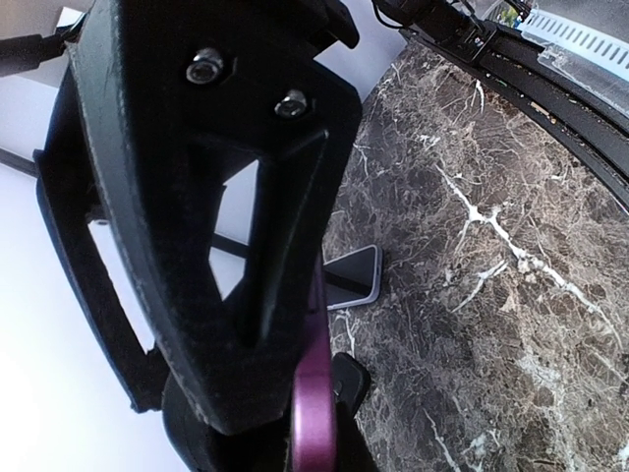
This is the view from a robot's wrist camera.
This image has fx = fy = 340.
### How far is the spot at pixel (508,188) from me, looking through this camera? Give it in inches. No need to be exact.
Maybe 11 inches.

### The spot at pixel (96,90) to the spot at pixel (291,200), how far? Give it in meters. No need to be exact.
approx 0.04 meters

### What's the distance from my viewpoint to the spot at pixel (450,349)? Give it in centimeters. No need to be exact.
Maybe 28 centimeters.

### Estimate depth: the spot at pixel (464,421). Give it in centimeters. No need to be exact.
Close to 23 centimeters.

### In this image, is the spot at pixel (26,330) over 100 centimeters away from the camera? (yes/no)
no

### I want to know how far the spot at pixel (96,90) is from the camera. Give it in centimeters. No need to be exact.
About 4 centimeters from the camera.

